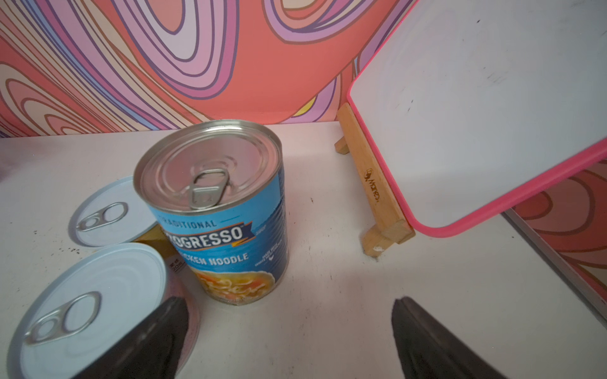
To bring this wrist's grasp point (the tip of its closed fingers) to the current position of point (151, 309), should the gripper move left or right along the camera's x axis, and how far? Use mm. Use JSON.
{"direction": "left", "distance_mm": 81}

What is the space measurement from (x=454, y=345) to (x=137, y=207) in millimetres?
212

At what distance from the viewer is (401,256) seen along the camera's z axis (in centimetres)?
20.2

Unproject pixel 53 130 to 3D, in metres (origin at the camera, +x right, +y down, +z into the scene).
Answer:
(-0.476, -0.109, 0.421)

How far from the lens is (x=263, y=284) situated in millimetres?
167

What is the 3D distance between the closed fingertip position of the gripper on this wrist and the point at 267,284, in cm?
8.1

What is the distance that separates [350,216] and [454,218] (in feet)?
0.348

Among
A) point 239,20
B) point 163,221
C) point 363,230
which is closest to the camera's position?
point 163,221

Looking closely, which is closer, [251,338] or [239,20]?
[251,338]

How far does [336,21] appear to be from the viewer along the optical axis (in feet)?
1.090

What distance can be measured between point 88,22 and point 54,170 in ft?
0.710

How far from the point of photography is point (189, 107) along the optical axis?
405 millimetres

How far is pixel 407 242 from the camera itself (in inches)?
8.39

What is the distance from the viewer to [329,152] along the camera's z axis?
1.062ft

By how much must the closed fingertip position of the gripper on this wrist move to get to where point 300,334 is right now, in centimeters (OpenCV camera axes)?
(0.5, 5.3, 6.6)

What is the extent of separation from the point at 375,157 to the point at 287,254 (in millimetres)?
121

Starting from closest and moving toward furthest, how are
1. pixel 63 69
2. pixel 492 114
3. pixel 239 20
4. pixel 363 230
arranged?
pixel 492 114 → pixel 363 230 → pixel 239 20 → pixel 63 69

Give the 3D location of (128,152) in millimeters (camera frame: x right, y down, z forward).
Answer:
(-263, -55, 340)

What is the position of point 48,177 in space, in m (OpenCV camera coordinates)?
(-0.349, -0.016, 0.303)

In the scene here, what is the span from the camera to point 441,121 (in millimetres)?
172

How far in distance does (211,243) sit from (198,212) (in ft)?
0.078

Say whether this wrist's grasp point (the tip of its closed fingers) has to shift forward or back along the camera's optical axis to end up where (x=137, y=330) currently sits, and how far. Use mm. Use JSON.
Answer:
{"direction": "back", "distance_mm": 20}

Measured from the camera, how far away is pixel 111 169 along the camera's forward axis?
31.1 centimetres

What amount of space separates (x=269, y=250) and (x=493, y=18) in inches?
9.67

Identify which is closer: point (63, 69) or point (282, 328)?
point (282, 328)

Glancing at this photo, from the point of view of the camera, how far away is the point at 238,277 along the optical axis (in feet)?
0.482

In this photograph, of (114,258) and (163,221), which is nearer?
(163,221)
